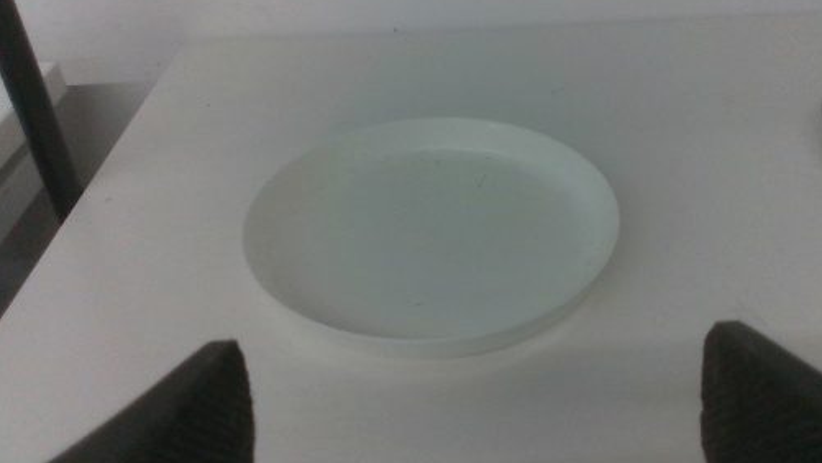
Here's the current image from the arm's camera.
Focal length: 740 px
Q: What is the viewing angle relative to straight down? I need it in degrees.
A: 54
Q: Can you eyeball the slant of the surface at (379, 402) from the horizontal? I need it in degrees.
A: 0
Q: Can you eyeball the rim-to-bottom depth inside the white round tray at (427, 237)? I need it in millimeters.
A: 16
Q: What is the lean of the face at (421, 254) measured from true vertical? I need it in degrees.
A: 89
